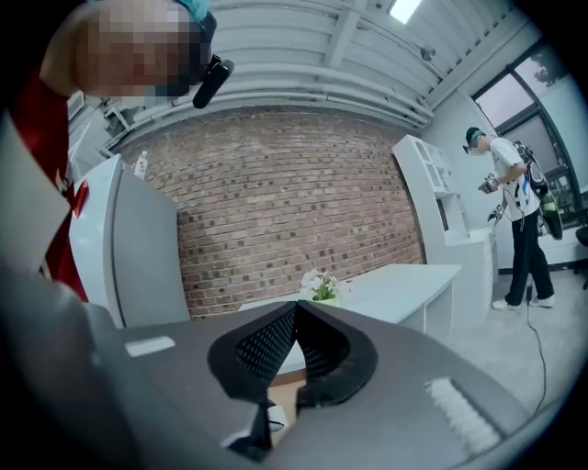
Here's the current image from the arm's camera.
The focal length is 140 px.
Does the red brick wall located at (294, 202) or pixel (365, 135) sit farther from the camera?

pixel (365, 135)

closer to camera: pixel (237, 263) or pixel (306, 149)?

pixel (237, 263)

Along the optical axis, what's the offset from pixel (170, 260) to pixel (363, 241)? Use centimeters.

40.0 cm

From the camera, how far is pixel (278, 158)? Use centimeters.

102.9 cm

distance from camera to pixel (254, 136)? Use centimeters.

103.1 cm

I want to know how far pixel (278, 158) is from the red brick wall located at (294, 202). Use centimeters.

39.9 cm

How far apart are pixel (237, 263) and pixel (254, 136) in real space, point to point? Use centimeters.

105.4 cm

